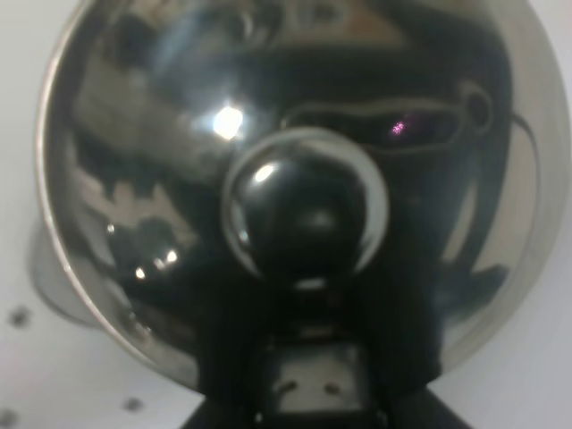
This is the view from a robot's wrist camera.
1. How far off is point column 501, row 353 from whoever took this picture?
roughly 479 millimetres
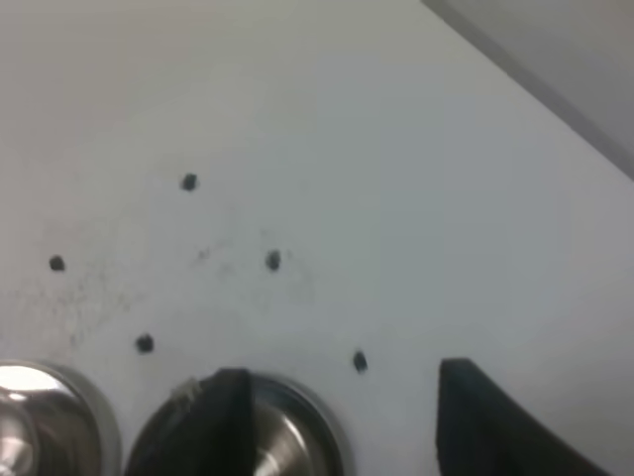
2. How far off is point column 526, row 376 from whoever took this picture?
roughly 298 millimetres
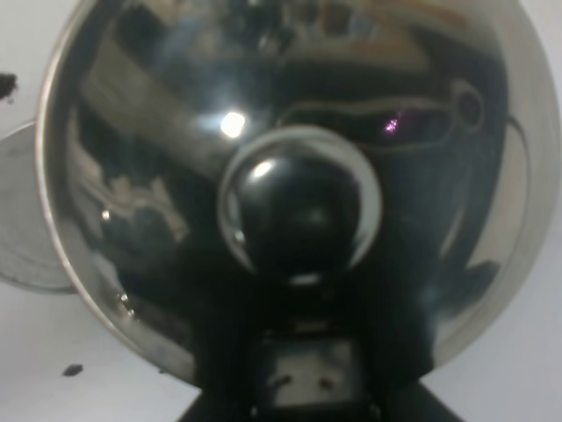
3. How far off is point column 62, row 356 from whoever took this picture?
roughly 291 millimetres
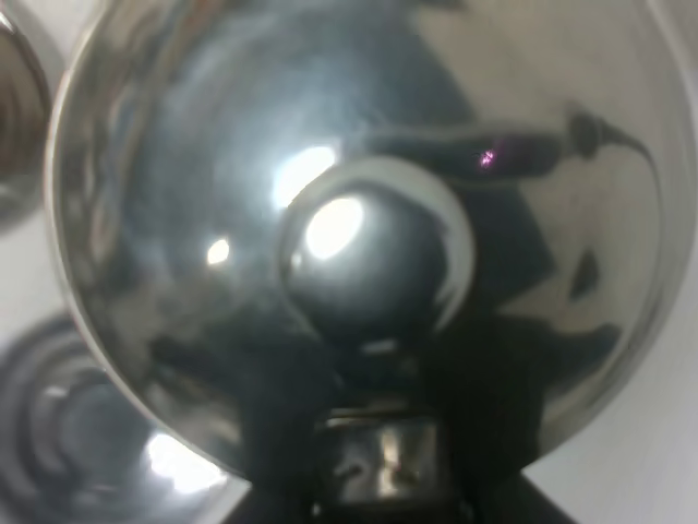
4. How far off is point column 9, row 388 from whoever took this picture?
roughly 255 millimetres
